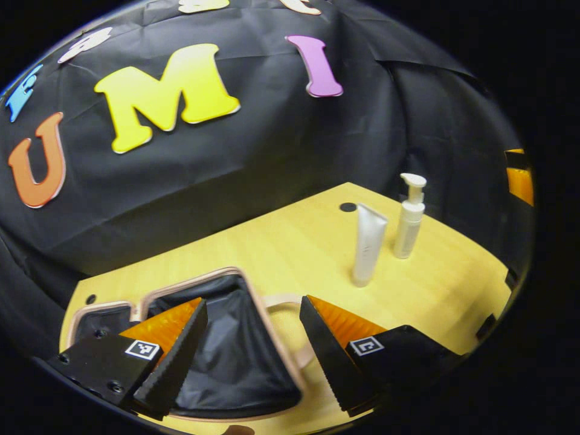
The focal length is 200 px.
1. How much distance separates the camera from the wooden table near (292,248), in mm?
About 442 mm
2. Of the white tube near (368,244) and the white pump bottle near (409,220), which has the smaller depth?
The white tube
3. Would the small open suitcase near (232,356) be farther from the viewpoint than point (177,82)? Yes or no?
No
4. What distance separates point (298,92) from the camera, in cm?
About 44.0 cm
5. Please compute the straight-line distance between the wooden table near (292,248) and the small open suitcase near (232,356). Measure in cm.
About 29.5 cm
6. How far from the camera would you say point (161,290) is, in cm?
About 26.3 cm
